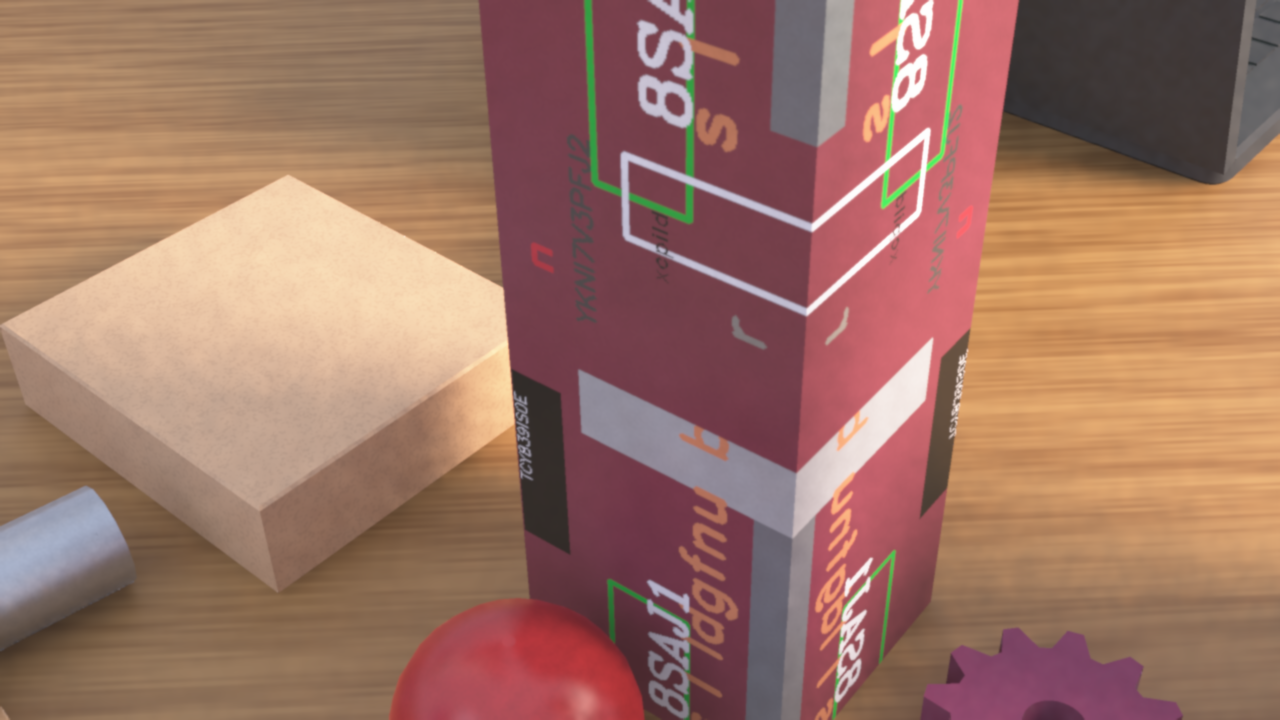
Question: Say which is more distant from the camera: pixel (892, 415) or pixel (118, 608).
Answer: pixel (118, 608)

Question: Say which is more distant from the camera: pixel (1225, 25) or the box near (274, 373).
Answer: pixel (1225, 25)

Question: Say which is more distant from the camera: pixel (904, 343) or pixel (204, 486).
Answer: pixel (204, 486)

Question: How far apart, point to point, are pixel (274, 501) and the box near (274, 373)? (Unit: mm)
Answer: 49

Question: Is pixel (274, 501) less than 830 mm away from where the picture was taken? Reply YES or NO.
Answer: YES

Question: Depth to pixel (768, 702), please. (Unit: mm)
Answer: 331

